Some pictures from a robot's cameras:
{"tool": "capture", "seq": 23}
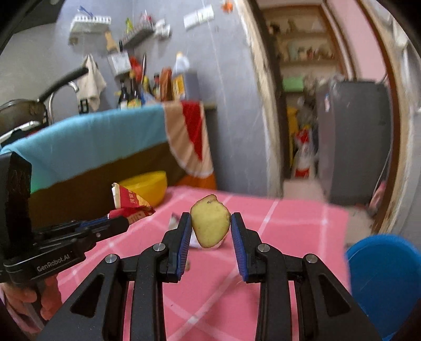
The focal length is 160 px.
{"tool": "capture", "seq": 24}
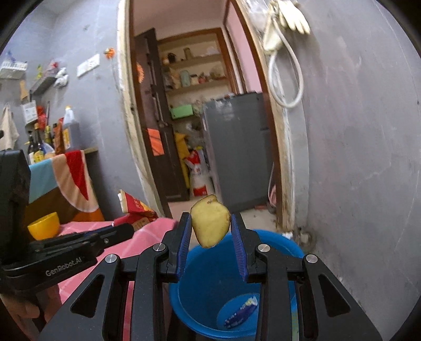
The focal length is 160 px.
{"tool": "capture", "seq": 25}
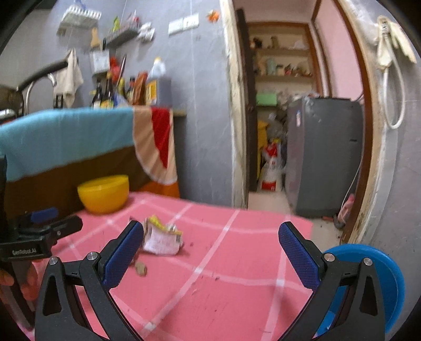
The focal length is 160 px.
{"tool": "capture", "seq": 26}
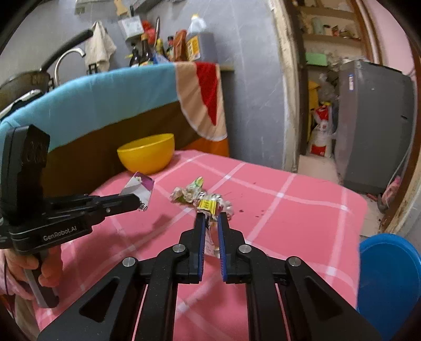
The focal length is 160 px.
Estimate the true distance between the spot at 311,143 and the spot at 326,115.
About 32 centimeters
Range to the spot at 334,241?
About 13 centimeters
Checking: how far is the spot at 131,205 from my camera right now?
About 16 centimeters
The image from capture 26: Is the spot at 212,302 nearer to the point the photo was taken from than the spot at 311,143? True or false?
True
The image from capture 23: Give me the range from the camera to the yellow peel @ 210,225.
About 11 centimeters
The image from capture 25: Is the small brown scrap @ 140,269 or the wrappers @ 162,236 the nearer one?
The small brown scrap
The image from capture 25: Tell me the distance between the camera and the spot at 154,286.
About 16 centimeters
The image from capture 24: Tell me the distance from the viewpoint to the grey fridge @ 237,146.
About 109 centimeters
